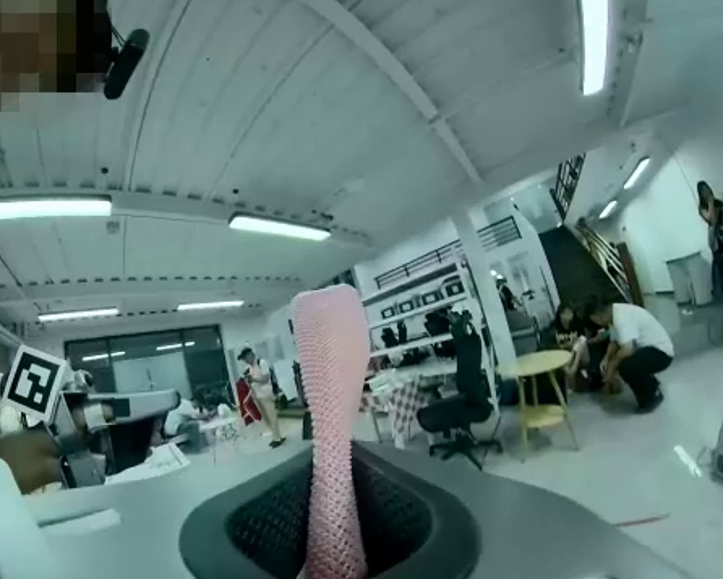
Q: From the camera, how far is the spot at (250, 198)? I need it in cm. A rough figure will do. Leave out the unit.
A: 229
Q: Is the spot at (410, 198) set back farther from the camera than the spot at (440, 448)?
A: Yes
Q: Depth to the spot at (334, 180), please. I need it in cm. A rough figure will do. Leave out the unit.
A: 250
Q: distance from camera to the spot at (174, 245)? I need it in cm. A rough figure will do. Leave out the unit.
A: 244
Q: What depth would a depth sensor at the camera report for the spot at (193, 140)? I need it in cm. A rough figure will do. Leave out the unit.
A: 143
